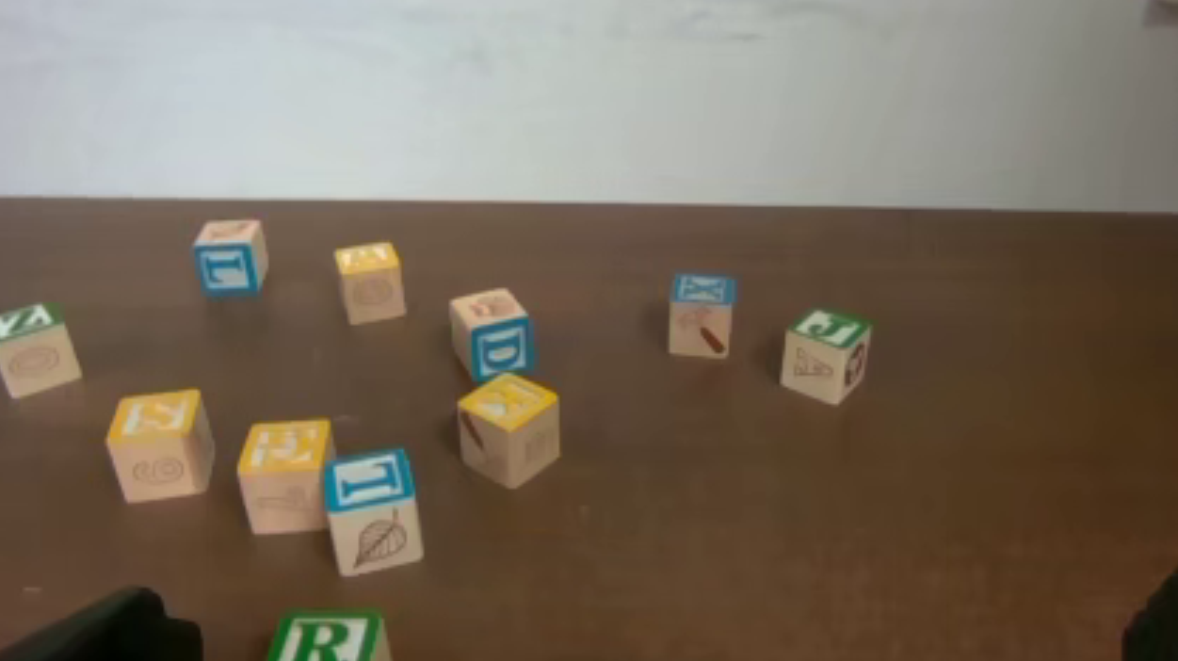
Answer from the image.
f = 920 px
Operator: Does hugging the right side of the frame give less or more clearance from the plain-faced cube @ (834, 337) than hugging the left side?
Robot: less
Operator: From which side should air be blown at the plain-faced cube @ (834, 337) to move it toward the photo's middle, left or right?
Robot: right
